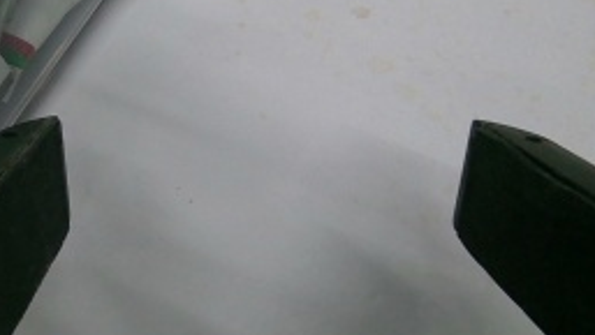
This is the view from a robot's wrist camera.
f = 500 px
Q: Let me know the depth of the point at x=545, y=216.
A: 0.083 m.
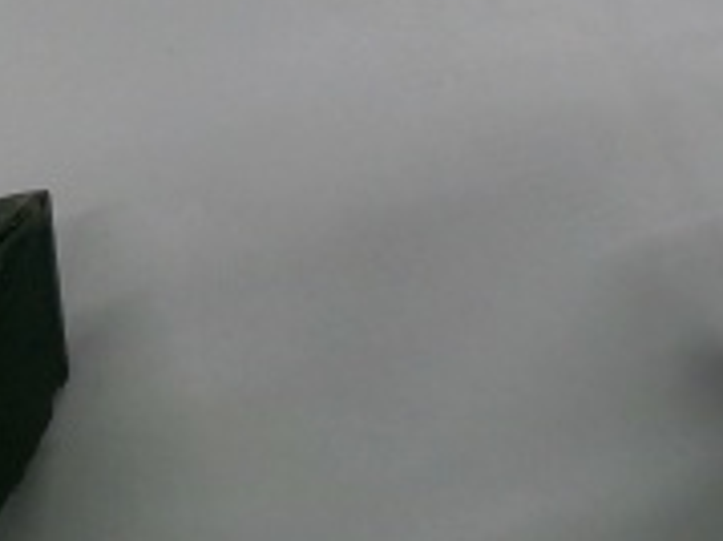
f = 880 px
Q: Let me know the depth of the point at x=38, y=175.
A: 0.114 m.
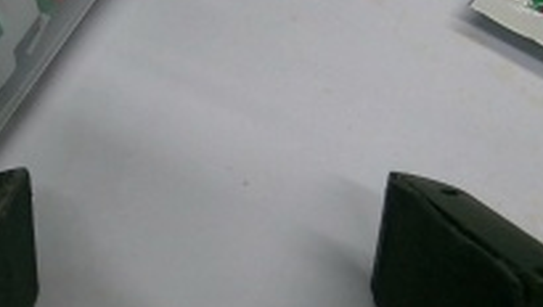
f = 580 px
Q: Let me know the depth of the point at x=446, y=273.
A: 0.082 m.
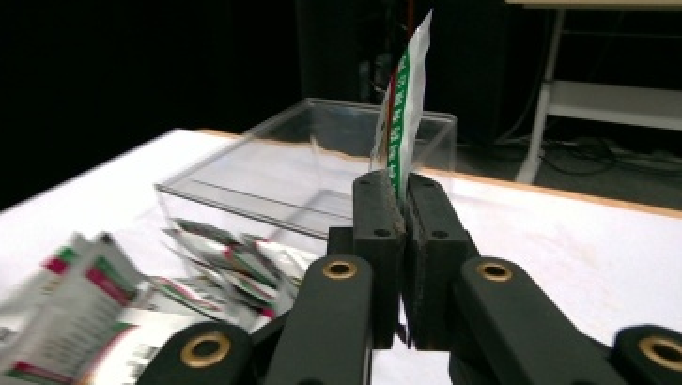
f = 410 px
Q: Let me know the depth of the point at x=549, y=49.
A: 1.585 m.
